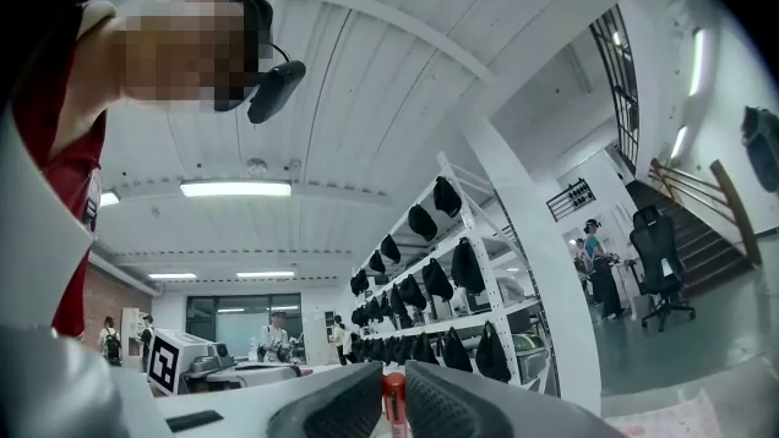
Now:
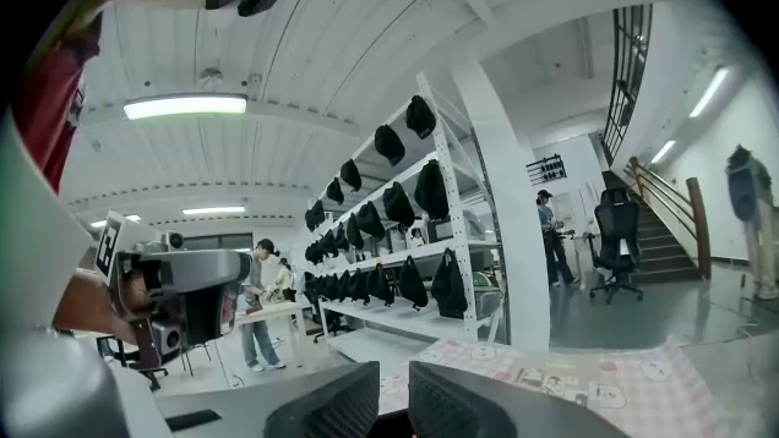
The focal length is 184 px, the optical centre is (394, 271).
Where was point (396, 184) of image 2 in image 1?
[432, 260]
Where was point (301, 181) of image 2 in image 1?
[344, 247]
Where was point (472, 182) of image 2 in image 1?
[502, 245]
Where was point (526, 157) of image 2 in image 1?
[550, 191]
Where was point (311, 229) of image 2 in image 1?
[356, 294]
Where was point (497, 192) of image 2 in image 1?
[529, 250]
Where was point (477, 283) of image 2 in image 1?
[519, 348]
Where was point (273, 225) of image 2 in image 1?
[320, 286]
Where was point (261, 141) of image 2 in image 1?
[306, 216]
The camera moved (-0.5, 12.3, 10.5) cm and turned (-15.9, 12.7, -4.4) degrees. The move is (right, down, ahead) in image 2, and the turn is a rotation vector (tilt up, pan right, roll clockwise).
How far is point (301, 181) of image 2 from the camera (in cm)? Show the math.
Same point in image 1: (344, 247)
Lens distortion: too large to triangulate
Estimated depth ≈ 326.9 cm
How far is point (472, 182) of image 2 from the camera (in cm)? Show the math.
Same point in image 1: (502, 245)
Lens distortion: too large to triangulate
Estimated depth ≈ 110.2 cm
